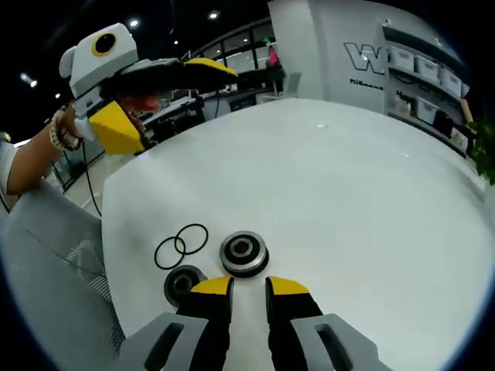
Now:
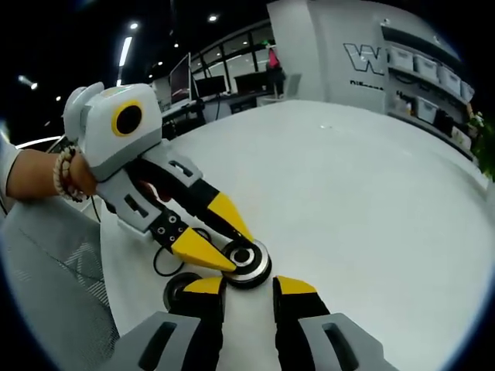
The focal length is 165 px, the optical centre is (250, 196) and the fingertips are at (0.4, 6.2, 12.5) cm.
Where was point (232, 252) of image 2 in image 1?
[232, 243]
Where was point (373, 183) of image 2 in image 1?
[368, 182]
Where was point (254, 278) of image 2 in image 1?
[251, 269]
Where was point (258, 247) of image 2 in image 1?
[255, 240]
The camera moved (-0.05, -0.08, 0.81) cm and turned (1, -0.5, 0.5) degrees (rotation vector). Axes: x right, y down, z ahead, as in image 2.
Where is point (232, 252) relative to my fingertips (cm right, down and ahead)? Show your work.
Match in image 1: (232, 243)
Lens distortion: small
Without the rotation = (232, 243) rotated by (-1, 0.5, -0.5) degrees = (234, 246)
Shift in y = 246 - 252 = -6 px, too small to triangulate
Depth by eye: about 13.1 cm
Right of the camera: about -1.5 cm
Down from the camera: about 4.6 cm
From the fingertips = (right, down, depth) - fingertips = (-1.5, 4.6, 13.1) - (0.4, 6.2, 12.5) = (-1.9, -1.6, 0.6) cm
Between the fingers? maybe
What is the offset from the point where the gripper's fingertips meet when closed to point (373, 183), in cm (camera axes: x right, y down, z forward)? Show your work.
Match in image 1: (368, 182)
Lens distortion: too large to triangulate
Depth by eye: about 20.0 cm
Right of the camera: about 18.9 cm
Down from the camera: about -2.1 cm
From the fingertips = (right, down, depth) - fingertips = (18.9, -2.1, 20.0) - (0.4, 6.2, 12.5) = (18.5, -8.3, 7.5) cm
Between the fingers? no
